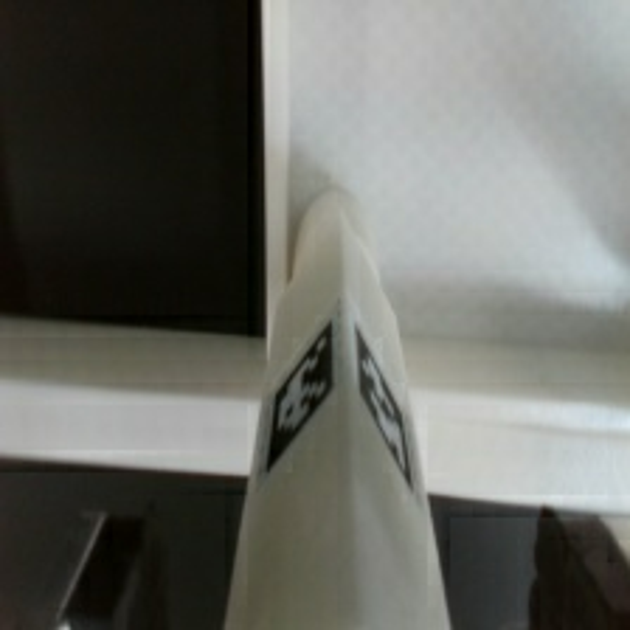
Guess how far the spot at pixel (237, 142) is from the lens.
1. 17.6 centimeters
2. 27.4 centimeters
1.
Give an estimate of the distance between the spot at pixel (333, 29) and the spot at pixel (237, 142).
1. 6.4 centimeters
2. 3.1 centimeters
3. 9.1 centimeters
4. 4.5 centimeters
4.
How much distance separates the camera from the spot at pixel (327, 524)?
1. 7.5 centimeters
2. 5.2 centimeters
1.
